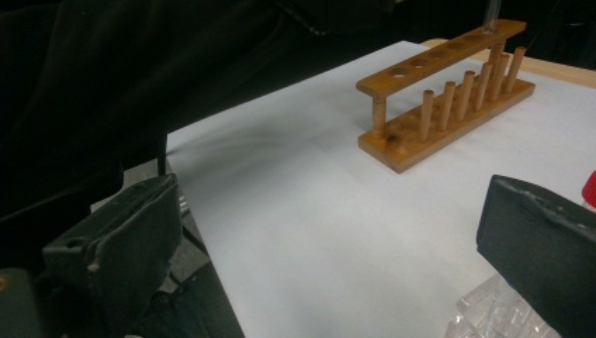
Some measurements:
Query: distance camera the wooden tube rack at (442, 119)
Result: 0.332 m
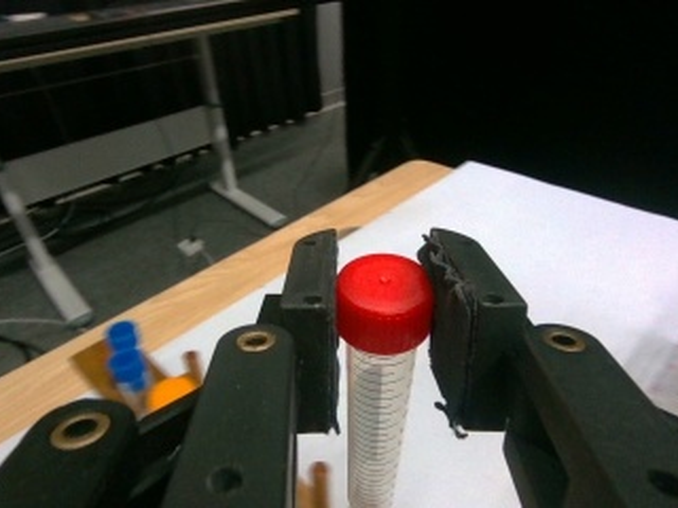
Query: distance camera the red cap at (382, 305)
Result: 0.083 m
